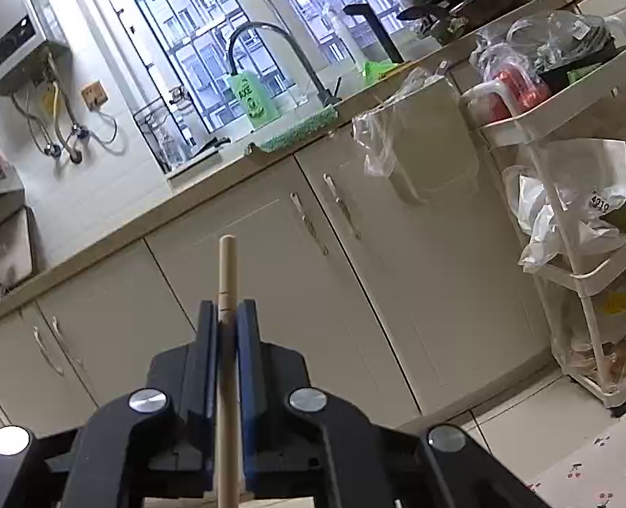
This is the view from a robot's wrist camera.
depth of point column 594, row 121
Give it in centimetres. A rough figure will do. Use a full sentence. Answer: Point column 594, row 121 sits 62 centimetres from the camera.
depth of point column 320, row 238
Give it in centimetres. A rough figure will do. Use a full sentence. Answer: Point column 320, row 238 appears at a camera distance of 89 centimetres.
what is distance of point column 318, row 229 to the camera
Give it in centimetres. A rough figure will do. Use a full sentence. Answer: The estimated depth of point column 318, row 229 from the camera is 89 centimetres.
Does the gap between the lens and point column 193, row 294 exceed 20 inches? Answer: yes
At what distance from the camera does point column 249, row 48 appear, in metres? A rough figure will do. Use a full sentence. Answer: Point column 249, row 48 lies at roughly 1.40 metres from the camera.
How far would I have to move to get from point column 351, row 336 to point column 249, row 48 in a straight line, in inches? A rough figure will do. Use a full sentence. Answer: Point column 351, row 336 and point column 249, row 48 are 41 inches apart.
